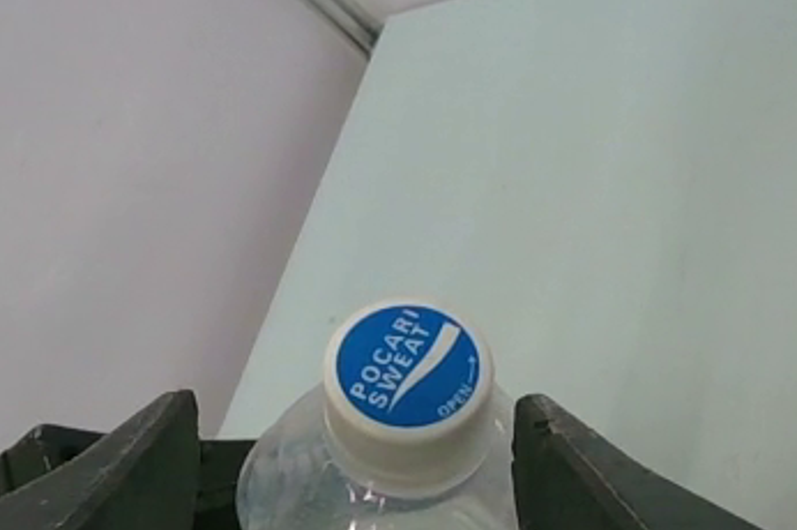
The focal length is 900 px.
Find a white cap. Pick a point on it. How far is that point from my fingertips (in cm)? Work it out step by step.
Where the fingertips would meet: at (353, 417), depth ≈ 14.9 cm
White cap: at (408, 372), depth ≈ 15.8 cm
Ahead = object depth - fingertip depth = 15.8 - 14.9 = 0.9 cm
Right of the fingertips ≈ 1.0 cm
Down from the fingertips ≈ -0.7 cm
Total distance = √(ahead² + right² + down²) = √(0.9² + 1.0² + (-0.7)²) = 1.5 cm
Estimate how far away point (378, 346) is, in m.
0.160
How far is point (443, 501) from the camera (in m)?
0.175
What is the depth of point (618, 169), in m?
0.699
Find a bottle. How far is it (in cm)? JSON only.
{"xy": [378, 517], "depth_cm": 17.2}
